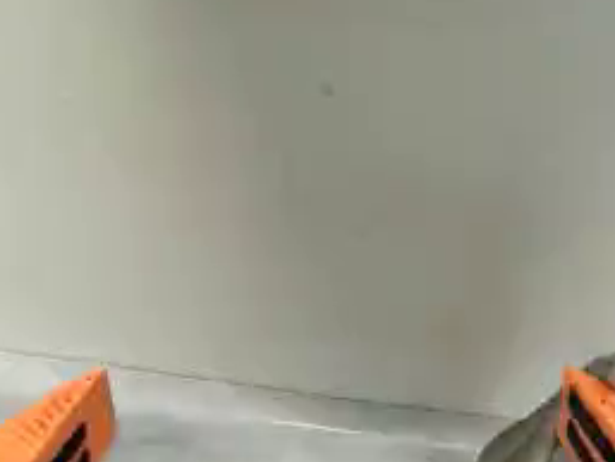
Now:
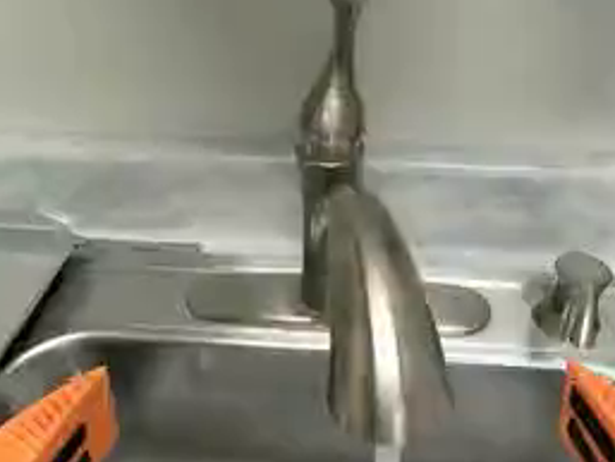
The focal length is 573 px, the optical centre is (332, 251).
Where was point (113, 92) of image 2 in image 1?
[181, 330]
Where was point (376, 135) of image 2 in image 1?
hidden
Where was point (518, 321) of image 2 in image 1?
out of view
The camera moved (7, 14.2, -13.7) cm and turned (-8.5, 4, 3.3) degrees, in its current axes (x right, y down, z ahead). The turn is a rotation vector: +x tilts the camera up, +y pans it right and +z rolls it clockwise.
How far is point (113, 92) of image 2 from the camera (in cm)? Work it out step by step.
Match in image 1: (181, 330)
Lens distortion: small
Without the rotation = (181, 330) rotated by (8.5, -4, -3.3) degrees = (142, 255)
Disparity in y = 255 - 92 = 163 px
Pixels from centre = 255 - 251 = 4 px
Depth = (focal length * move down - pixels from centre * move ahead) / disparity = (573 * 14.2 - 4 * (-13.7)) / 163 = (8136.6 - (-54.8)) / 163 = 8191.4 / 163 = 50.3 cm
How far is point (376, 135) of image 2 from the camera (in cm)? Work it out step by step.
Match in image 1: hidden, so can't triangulate
Depth by eye ≈ 50.6 cm
